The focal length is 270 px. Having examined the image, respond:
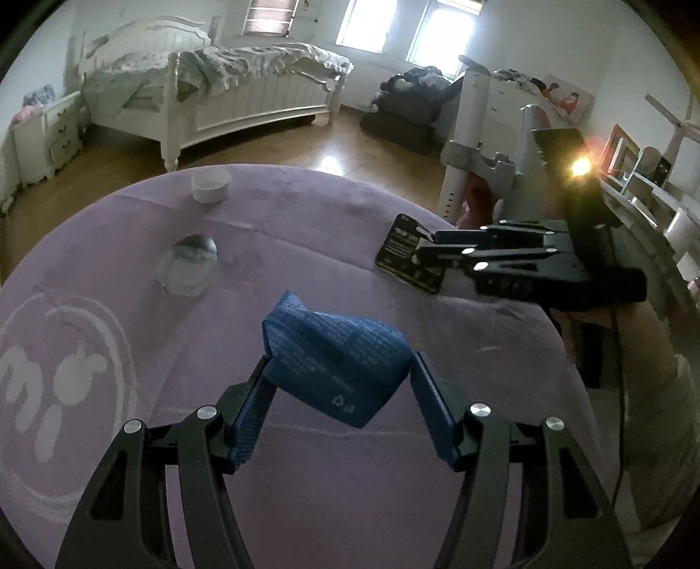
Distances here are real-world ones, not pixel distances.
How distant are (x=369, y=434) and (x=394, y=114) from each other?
9.327 ft

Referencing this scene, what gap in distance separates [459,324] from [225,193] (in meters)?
0.222

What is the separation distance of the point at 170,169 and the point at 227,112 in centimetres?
47.7

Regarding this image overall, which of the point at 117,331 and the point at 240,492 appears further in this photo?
the point at 117,331

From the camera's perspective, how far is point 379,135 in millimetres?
2377

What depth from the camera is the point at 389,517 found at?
3.80 inches

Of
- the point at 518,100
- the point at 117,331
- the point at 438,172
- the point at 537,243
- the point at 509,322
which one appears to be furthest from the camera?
the point at 438,172

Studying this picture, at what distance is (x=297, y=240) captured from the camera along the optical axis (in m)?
0.204

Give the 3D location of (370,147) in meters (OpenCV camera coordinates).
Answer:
(0.228, -1.261, 2.094)

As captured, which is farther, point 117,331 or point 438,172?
point 438,172

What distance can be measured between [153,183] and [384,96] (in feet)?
9.060

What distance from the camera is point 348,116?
2.741m

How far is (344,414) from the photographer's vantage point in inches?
4.10

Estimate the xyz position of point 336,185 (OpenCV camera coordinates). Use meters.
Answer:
(-0.008, -0.112, 0.267)

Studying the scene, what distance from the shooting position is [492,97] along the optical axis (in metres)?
1.605

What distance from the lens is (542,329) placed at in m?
0.212

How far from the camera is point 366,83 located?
8.560ft

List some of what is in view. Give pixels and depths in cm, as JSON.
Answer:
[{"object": "blue packet", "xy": [334, 367], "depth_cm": 10.2}, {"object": "purple table", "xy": [306, 244], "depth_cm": 20.4}]
